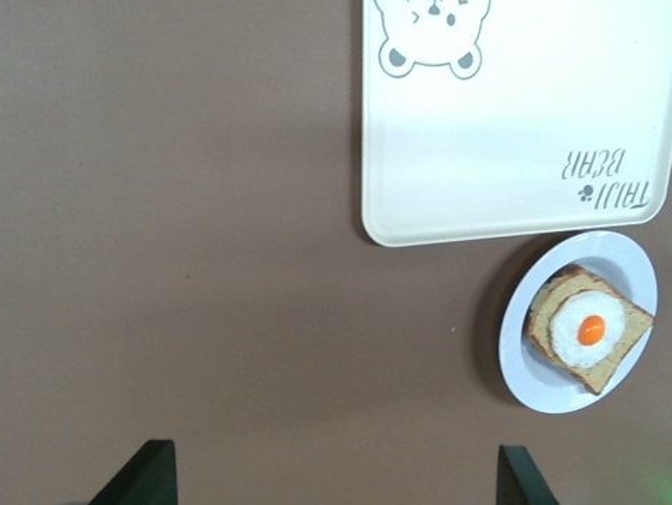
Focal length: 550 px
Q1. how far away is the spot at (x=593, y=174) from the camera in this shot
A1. It's about 582 millimetres away.

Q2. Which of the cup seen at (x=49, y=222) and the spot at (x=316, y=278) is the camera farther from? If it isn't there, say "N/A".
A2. N/A

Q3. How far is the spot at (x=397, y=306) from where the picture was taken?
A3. 553 millimetres.

